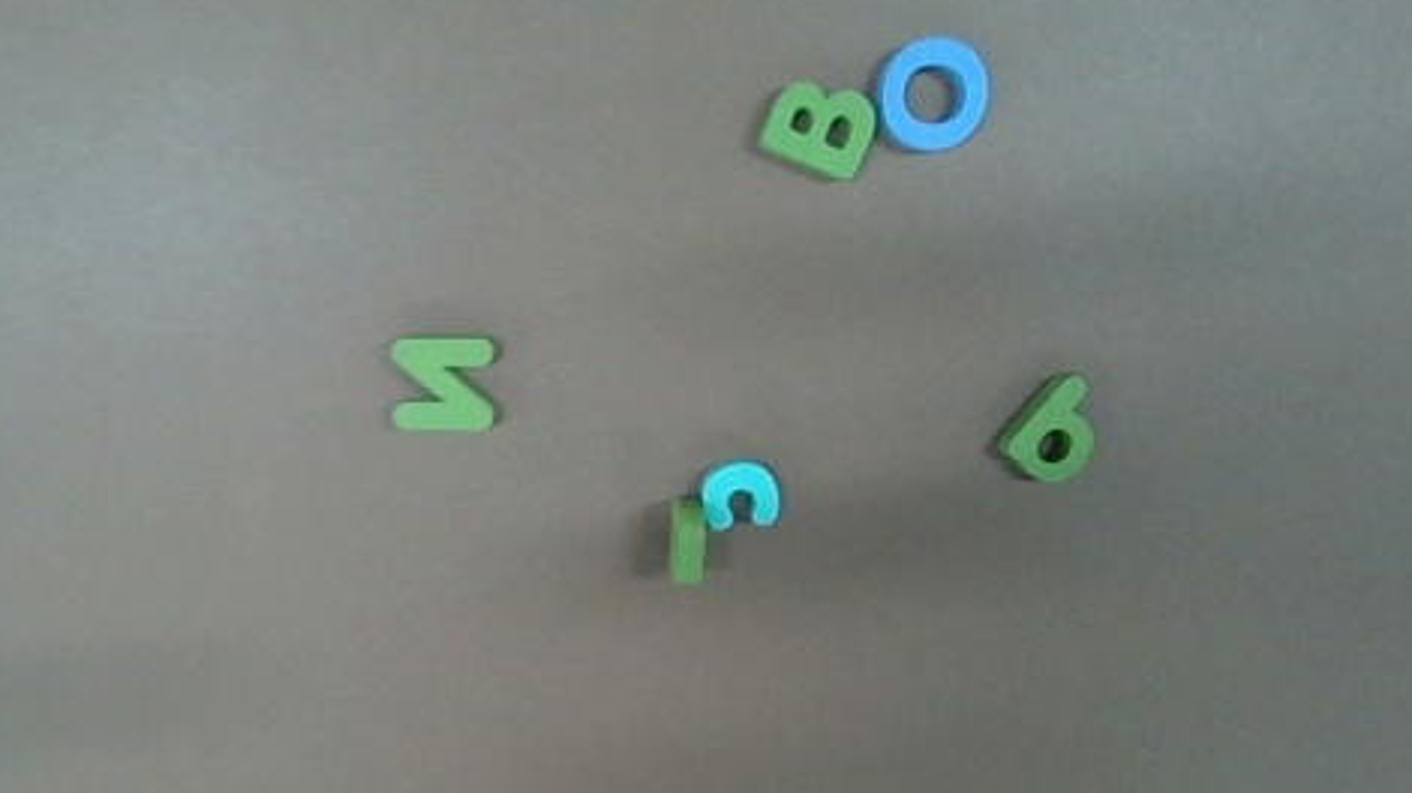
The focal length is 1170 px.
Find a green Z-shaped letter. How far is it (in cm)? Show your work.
Location: (458, 407)
Edges: (444, 337), (444, 431)
Apparent size = 431 - 337 = 94 px
Actual size ≈ 3.0 cm
Depth = focal length × actual size / apparent size = 1170 × 3.0 / 94 = 37.3 cm
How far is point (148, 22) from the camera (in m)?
0.36
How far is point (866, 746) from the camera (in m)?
0.41
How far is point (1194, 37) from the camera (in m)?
0.36
